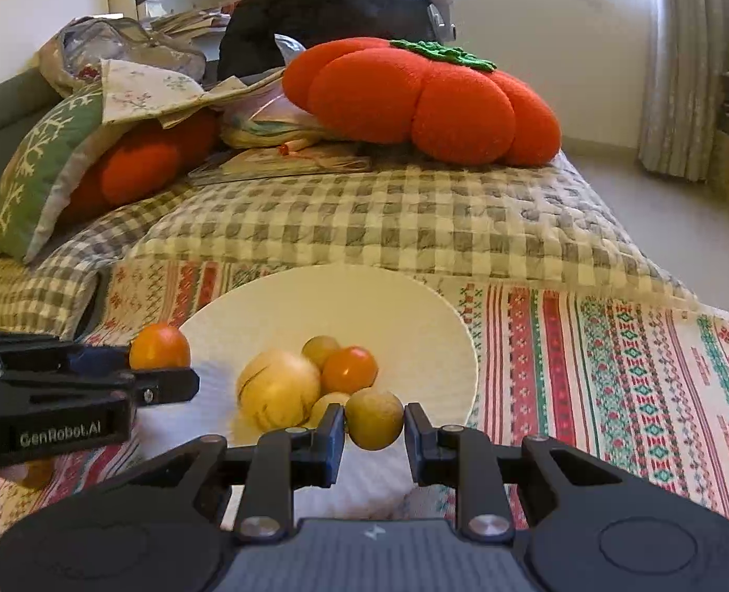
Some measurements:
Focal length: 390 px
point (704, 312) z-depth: 26.0 centimetres
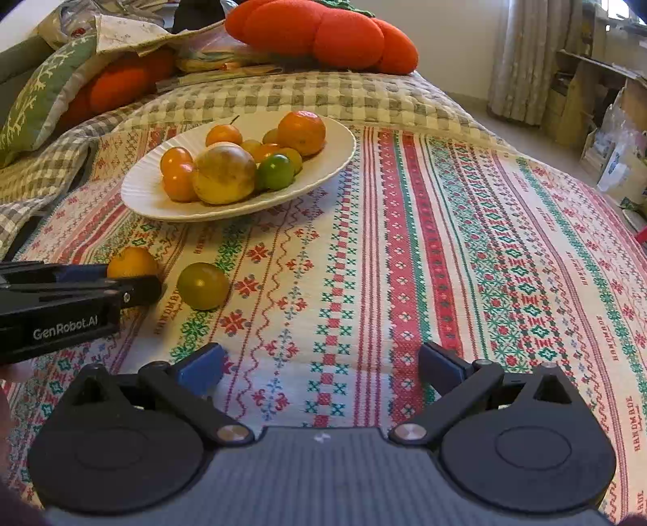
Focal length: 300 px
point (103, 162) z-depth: 34.4 centimetres
